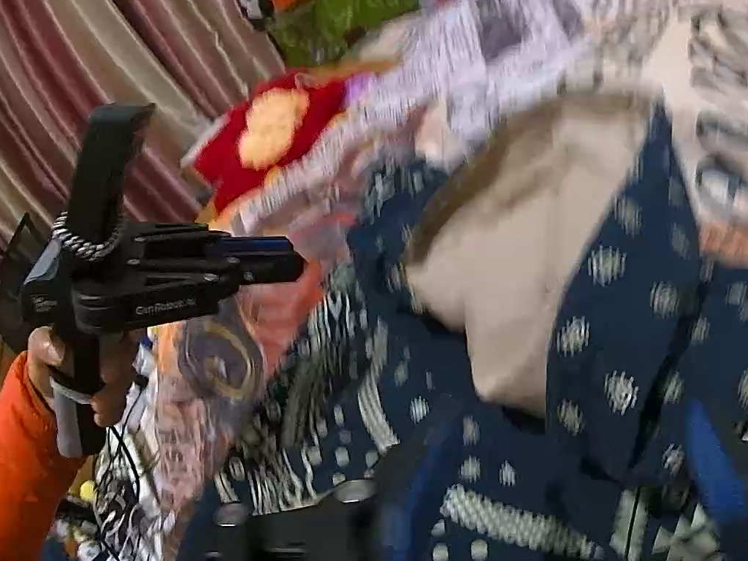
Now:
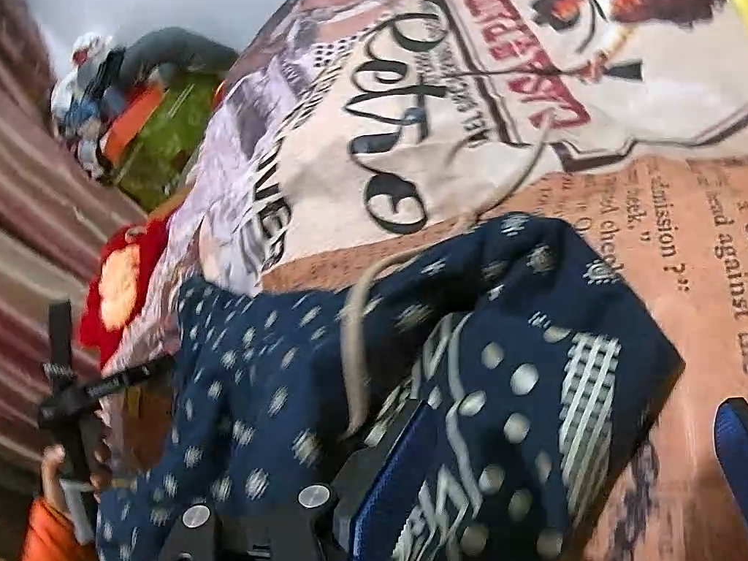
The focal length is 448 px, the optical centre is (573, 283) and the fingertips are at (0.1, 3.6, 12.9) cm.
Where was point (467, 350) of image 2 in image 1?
out of view
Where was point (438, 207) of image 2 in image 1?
out of view
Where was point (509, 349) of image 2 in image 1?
out of view
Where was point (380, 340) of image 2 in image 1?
out of view
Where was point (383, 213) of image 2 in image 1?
[717, 194]
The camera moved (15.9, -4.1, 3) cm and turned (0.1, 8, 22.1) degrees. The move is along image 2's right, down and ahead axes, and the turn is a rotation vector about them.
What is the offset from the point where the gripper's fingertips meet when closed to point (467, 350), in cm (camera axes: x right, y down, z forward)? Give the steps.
In image 1: out of view, so can't triangulate
Depth ≈ 15.9 cm
Right of the camera ≈ -3.9 cm
Down from the camera ≈ 2.5 cm
Offset = (right, down, depth) − fingertips = (-3.9, 2.5, 15.9) − (0.1, 3.6, 12.9) = (-4.0, -1.1, 3.0) cm
Between the fingers? no
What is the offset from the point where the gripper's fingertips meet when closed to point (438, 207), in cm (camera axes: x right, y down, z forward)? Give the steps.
In image 1: out of view, so can't triangulate
Depth ≈ 26.3 cm
Right of the camera ≈ -8.3 cm
Down from the camera ≈ -4.7 cm
Offset = (right, down, depth) − fingertips = (-8.3, -4.7, 26.3) − (0.1, 3.6, 12.9) = (-8.4, -8.3, 13.4) cm
Between the fingers? no
